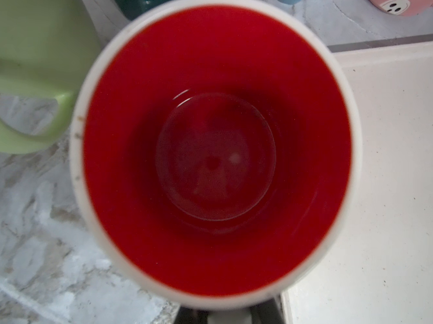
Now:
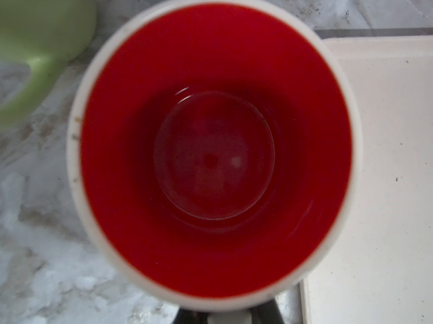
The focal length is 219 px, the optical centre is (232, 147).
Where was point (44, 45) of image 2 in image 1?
[67, 86]
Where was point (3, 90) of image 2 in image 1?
[35, 119]
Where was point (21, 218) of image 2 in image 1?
[52, 215]
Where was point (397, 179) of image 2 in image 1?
hidden
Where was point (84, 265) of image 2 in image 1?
[101, 250]
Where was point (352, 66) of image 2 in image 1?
hidden
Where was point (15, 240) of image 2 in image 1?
[49, 233]
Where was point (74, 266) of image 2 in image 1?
[94, 251]
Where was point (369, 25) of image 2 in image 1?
hidden
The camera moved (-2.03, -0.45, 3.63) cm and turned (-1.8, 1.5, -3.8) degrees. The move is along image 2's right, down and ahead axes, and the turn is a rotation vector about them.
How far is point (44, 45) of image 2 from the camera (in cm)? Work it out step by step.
Match in image 1: (67, 86)
Lens distortion: small, but non-square pixels can throw off triangulation
Depth: about 10.0 cm
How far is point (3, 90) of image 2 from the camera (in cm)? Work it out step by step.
Match in image 1: (35, 119)
Lens distortion: small
Corrected for the turn = (35, 119) rotated by (1.8, -1.5, 3.8) degrees = (26, 98)
Parallax in x = 26 - 3 = 23 px
Pixels from centre = 26 - 232 = -206 px
Depth = (focal length * move right - pixels from centre * move ahead) / parallax = (219 * (-2.03) - (-206) * 3.63) / 23 = (-444.57 - (-747.78)) / 23 = 303.21 / 23 = 13.2 cm
